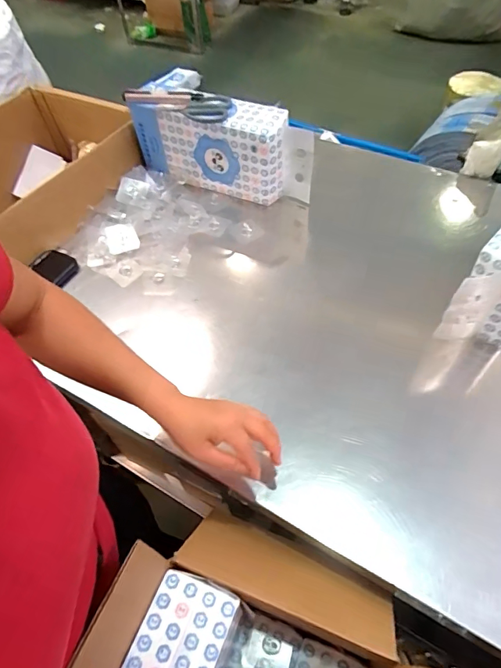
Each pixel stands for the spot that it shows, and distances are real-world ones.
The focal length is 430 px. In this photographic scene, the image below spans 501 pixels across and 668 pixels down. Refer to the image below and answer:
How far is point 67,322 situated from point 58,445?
0.21m

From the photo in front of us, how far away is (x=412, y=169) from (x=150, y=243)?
0.59 metres

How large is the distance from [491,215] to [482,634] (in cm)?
78.0

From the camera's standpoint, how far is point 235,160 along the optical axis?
2.733 feet

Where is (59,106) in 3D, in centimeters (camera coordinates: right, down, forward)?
(-47.6, -56.7, 107.2)

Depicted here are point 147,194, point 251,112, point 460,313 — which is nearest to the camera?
point 460,313

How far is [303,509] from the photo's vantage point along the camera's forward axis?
1.760 feet

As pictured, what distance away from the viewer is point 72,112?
107.6 cm

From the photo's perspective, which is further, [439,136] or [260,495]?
[439,136]

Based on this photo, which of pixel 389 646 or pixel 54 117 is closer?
pixel 389 646

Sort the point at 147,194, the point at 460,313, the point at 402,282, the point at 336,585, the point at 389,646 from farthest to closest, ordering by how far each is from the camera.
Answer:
the point at 402,282 > the point at 147,194 > the point at 460,313 > the point at 336,585 > the point at 389,646

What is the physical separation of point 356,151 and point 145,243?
540 millimetres

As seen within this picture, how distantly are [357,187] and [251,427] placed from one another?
29.28 inches

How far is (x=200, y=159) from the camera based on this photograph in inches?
34.50

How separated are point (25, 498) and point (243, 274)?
627 millimetres

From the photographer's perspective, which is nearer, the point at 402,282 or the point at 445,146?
the point at 402,282

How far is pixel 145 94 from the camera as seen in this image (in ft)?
2.72

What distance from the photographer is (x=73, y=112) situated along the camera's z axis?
1077mm

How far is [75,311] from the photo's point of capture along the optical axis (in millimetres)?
465

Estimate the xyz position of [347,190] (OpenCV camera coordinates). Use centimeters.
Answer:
(23.0, -34.2, 102.3)

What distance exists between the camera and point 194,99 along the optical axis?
82.1 cm

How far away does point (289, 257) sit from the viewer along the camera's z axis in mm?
836

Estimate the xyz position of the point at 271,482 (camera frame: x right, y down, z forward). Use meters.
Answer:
(0.027, 0.192, 0.552)
